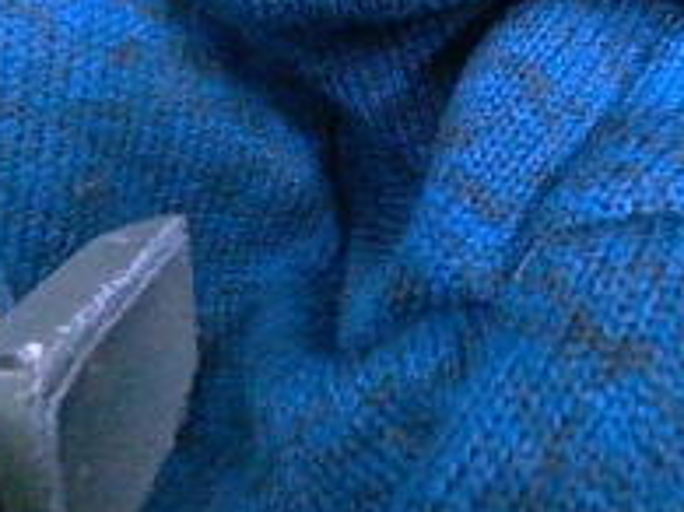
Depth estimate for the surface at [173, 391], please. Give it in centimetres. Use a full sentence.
From the lens, the surface at [173, 391] is about 9.1 cm away.

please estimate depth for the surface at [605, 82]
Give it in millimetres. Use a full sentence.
Measured from the camera, the surface at [605, 82] is 76 mm away.

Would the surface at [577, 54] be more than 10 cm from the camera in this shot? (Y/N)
N.

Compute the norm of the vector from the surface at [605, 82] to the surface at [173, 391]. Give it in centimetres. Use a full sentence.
In the real scene, the surface at [605, 82] and the surface at [173, 391] are separated by 5.9 cm, point to point.

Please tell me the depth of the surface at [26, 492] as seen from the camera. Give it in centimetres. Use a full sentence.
In this image, the depth of the surface at [26, 492] is roughly 6.7 cm.

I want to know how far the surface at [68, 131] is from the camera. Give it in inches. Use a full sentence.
Measured from the camera, the surface at [68, 131] is 4.1 in away.

